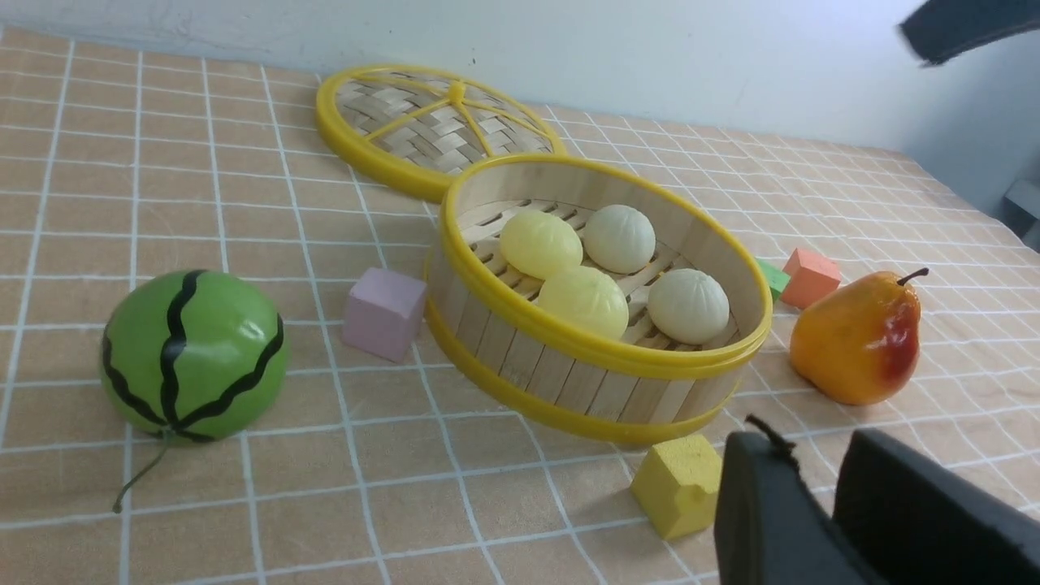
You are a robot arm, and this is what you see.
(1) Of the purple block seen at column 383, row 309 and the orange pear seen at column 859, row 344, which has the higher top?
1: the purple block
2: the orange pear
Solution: 2
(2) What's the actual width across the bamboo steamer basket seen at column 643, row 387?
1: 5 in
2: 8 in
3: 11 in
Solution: 2
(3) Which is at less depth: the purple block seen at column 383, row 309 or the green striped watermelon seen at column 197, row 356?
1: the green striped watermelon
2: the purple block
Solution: 1
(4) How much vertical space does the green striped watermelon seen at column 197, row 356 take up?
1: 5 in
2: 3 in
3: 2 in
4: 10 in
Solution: 2
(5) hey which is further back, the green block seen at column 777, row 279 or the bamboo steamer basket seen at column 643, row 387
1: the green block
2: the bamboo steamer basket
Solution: 1
